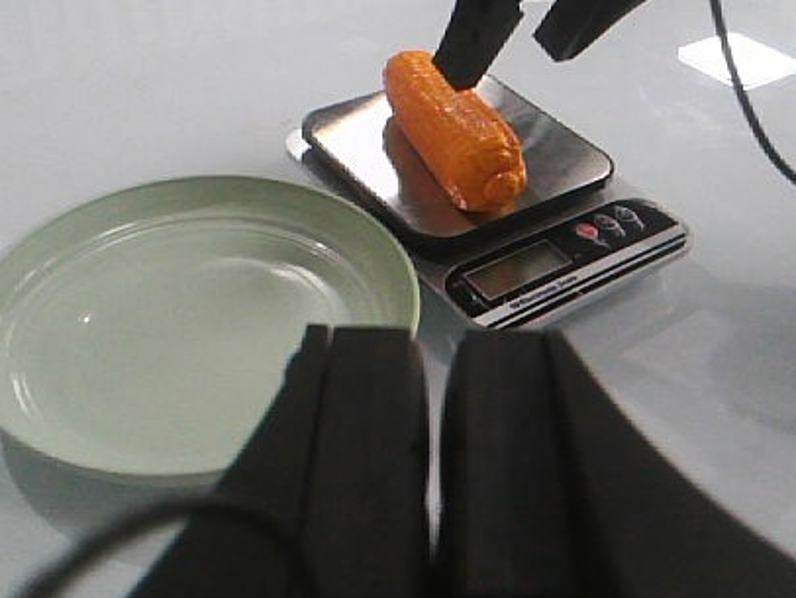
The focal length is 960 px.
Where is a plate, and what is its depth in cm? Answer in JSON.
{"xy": [132, 334], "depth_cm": 44.5}
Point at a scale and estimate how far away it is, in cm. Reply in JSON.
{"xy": [516, 265], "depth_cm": 47.7}
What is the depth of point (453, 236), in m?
0.47
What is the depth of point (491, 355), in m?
0.10
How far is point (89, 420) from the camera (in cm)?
40.0
